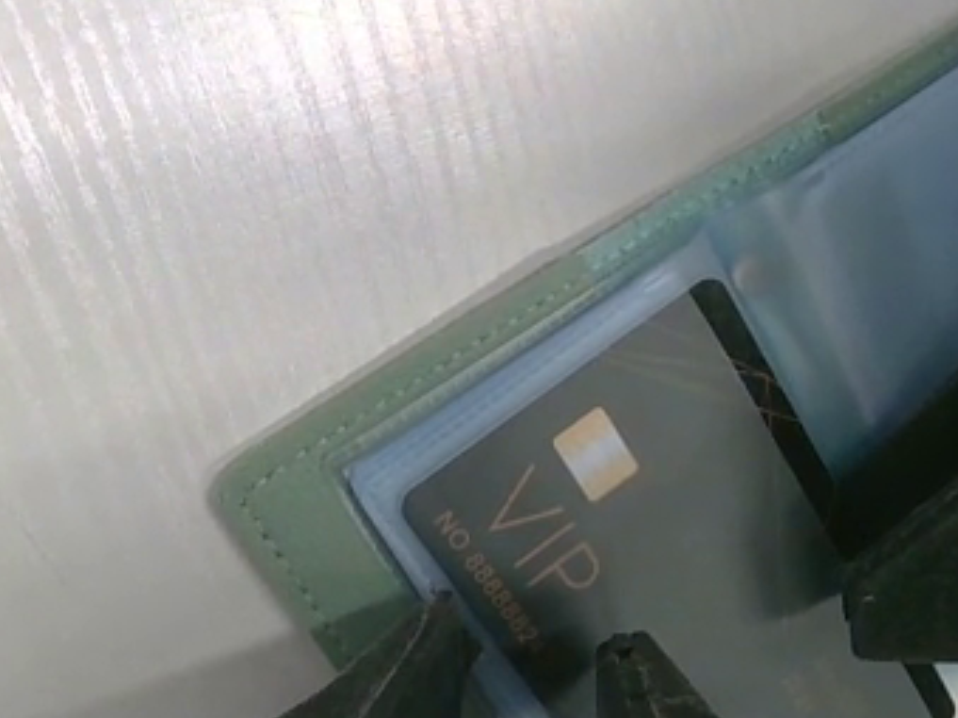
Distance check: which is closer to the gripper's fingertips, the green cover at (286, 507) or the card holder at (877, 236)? green cover
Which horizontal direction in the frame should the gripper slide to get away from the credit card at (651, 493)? left
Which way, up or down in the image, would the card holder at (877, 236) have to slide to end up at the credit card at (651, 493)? down
